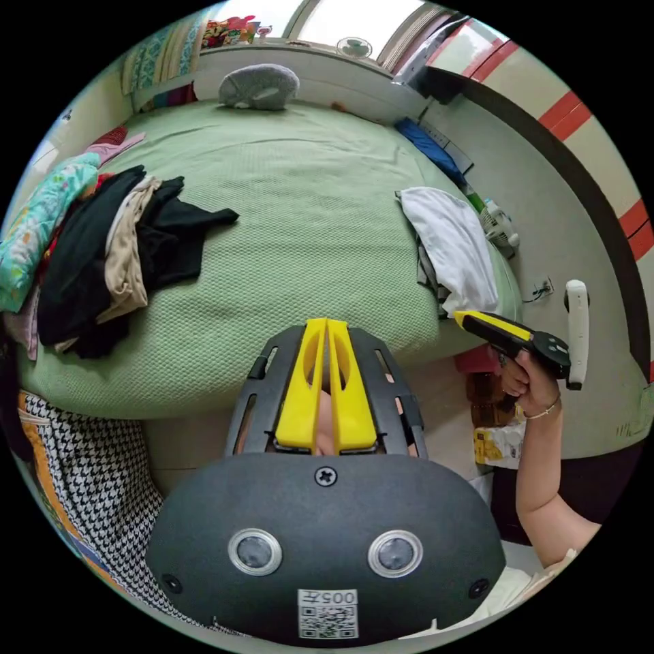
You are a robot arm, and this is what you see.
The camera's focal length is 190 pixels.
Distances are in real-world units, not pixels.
- How far off is pixel (x=383, y=291) from pixel (x=199, y=443)?
- 0.889 m
- How far off is pixel (x=468, y=201) from pixel (x=403, y=239)?
- 1.052 m
- How far off is pixel (x=331, y=212) from pixel (x=384, y=305)?
- 0.271 m
- Work out how far pixel (x=384, y=305) is from the camera's viewpoint.
- 0.399 m
- Which is the closer of the two, pixel (x=218, y=197) or pixel (x=468, y=201)?
- pixel (x=218, y=197)
- Estimate the distance from the camera to pixel (x=383, y=291).
- 0.407 m
